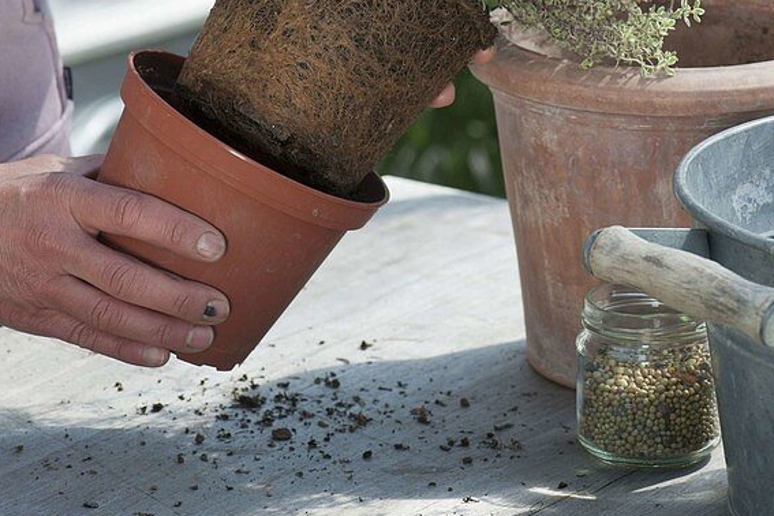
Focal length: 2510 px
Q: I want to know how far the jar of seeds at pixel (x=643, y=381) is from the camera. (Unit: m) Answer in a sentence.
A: Looking through the camera, the jar of seeds at pixel (x=643, y=381) is about 1.271m away.
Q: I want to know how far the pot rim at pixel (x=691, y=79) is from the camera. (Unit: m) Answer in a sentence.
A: Looking through the camera, the pot rim at pixel (x=691, y=79) is about 1.292m away.
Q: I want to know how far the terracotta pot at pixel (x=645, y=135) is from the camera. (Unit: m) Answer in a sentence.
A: Looking through the camera, the terracotta pot at pixel (x=645, y=135) is about 1.310m away.
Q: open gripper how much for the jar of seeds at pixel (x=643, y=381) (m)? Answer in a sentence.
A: The jar of seeds at pixel (x=643, y=381) has a width of 0.072m.
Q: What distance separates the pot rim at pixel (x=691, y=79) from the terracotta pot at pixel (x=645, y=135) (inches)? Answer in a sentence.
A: A string stretched from the pot rim at pixel (x=691, y=79) to the terracotta pot at pixel (x=645, y=135) would measure 1.6in.
